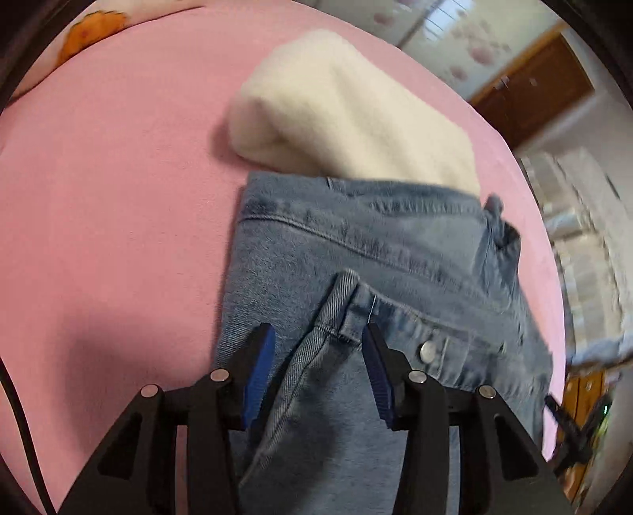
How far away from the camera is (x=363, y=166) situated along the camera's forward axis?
0.605 feet

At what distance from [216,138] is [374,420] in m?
0.267

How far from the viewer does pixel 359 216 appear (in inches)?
7.16

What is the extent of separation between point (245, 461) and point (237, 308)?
96mm

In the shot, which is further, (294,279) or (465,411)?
(294,279)

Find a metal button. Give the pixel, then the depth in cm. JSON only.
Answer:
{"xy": [427, 350], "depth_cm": 17.6}

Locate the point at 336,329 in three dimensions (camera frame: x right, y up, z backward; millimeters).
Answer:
(14, -38, -152)

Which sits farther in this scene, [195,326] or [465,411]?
[195,326]

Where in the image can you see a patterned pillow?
(91, 31)

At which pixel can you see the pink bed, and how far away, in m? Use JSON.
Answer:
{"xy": [118, 197], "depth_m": 0.138}

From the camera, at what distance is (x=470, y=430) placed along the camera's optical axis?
0.057m

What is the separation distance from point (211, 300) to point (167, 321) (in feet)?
0.111

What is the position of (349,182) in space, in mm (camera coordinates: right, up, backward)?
(27, 69, -182)

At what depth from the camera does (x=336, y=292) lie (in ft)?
0.518

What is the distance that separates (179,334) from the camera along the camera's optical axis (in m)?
0.134

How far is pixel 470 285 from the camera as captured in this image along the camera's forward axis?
0.220 meters

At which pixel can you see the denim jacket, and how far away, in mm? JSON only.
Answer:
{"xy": [356, 253], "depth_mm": 176}

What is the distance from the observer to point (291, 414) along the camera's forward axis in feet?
0.415

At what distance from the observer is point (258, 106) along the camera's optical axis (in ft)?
0.479

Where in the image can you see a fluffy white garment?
(348, 106)

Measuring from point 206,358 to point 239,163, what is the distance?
16.0cm

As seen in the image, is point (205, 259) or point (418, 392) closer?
point (418, 392)
